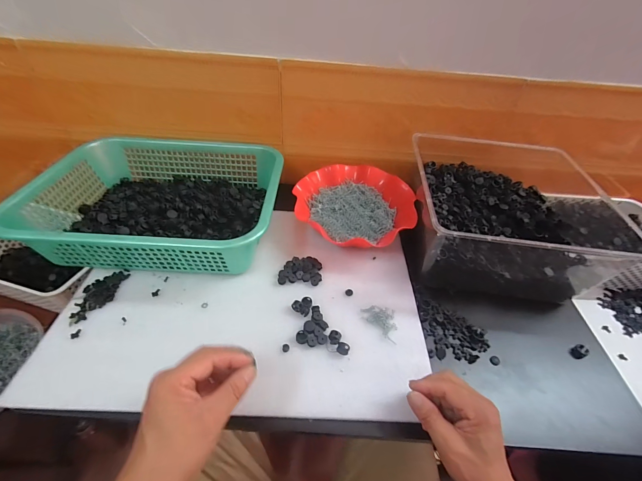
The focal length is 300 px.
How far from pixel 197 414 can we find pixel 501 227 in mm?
587

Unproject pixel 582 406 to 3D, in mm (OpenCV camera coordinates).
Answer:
(348, 222, 400)

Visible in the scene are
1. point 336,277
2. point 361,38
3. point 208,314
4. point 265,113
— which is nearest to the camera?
point 208,314

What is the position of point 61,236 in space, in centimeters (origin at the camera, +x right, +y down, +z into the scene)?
(-35.2, -0.4, 40.8)

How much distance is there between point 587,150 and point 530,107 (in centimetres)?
66.4

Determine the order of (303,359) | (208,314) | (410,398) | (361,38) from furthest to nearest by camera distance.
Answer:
(361,38), (208,314), (303,359), (410,398)

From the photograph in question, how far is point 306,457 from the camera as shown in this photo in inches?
38.50

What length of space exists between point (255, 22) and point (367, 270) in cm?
109.1

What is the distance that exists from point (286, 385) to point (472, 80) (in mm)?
617

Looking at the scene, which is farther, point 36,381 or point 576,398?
point 576,398

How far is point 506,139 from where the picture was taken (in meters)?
0.648

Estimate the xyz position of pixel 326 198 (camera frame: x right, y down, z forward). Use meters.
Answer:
(0.010, -0.084, 0.604)

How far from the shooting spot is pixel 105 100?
0.605 meters

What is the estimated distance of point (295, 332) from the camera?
1.392 feet

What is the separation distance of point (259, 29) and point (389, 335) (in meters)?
1.203

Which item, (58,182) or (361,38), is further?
(361,38)

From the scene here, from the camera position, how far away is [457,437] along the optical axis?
306 millimetres

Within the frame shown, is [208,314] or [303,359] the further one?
[208,314]

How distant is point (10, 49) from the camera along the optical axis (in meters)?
0.537

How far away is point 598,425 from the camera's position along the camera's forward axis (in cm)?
38.7

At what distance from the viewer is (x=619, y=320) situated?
62.8 cm

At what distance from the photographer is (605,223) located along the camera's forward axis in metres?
0.679

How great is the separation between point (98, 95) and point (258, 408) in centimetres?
65.7
